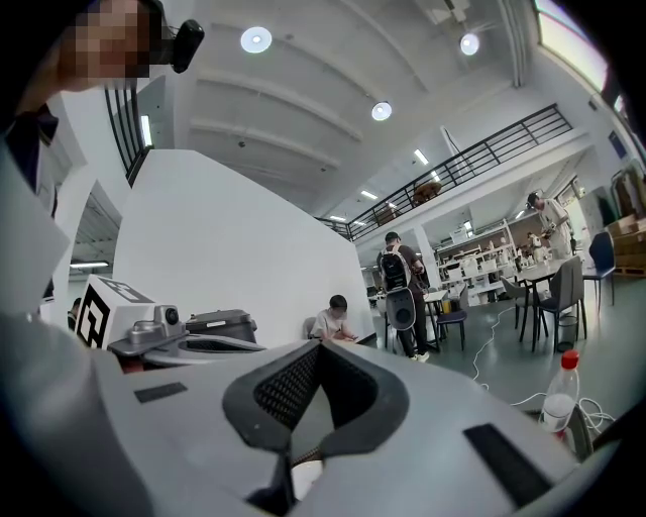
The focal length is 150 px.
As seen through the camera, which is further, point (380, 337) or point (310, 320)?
point (380, 337)

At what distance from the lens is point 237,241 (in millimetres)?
1713

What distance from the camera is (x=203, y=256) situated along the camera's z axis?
55.98 inches

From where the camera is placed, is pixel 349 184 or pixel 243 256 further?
pixel 349 184

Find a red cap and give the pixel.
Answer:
(570, 359)

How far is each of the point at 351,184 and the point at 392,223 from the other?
264.2 cm

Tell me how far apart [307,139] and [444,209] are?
14.273 feet

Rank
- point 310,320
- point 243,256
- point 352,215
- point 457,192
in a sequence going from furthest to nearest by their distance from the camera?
point 352,215
point 457,192
point 310,320
point 243,256

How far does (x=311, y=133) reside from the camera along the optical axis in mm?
3824

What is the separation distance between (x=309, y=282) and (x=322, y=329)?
78.1 centimetres

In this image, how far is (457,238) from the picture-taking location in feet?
9.187

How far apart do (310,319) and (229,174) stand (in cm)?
241.6

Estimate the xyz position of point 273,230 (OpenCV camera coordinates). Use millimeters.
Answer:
(-693, -448, 2057)

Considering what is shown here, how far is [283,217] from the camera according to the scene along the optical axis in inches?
87.41

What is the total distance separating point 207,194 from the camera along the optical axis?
1.595 meters

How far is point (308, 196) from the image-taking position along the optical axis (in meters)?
6.226

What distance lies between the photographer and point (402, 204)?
436.2 centimetres

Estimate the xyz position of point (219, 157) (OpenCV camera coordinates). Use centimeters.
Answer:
(-321.2, -330.3, 366.3)
